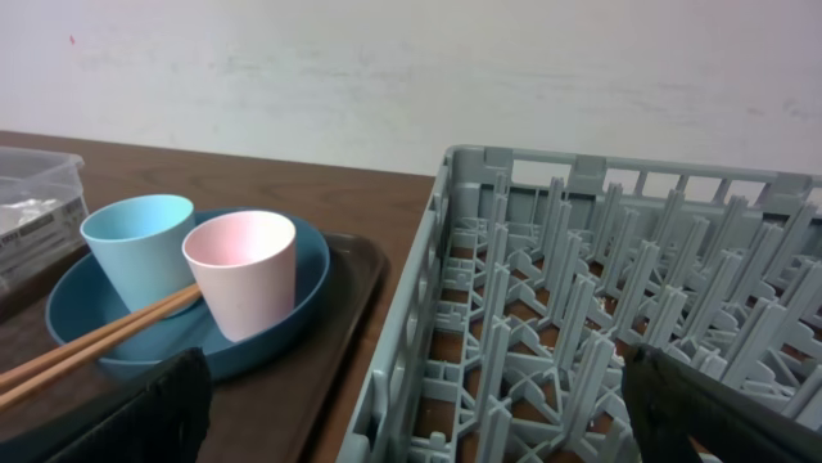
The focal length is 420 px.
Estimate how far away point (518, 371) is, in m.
0.292
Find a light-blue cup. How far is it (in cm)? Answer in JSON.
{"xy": [152, 268], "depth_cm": 30.0}
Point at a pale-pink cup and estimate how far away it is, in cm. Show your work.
Position in the image: (238, 248)
Edges: (226, 213), (277, 321)
Span in the image = √((277 − 226)² + (321 − 213)²) = 119 px
Real span ≈ 9.0 cm
Distance from the camera = focal length × real span / span in the image = 420 × 9.0 / 119 = 31.8 cm
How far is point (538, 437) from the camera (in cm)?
24.8
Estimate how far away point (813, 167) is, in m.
0.511
